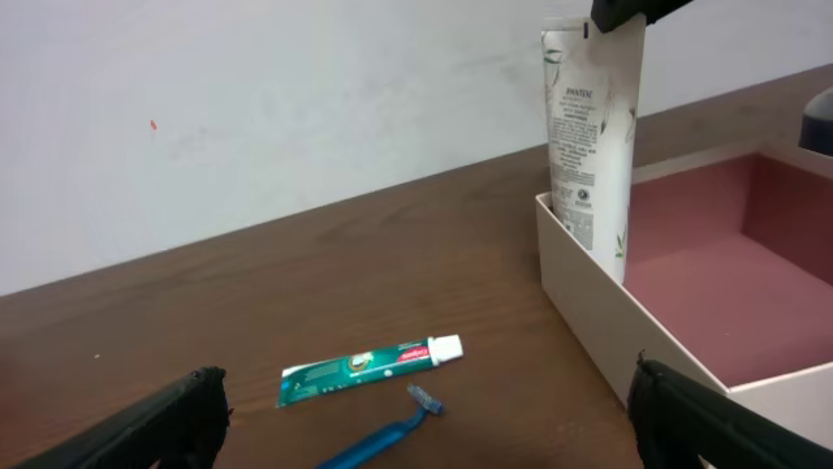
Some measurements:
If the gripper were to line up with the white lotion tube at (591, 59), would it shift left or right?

Right.

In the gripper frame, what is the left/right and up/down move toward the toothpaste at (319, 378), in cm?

Left by 7.6 cm, down by 16.7 cm.

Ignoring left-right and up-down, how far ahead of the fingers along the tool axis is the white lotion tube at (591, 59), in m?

About 0.173 m.

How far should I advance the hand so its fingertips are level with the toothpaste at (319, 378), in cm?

About 17.0 cm.

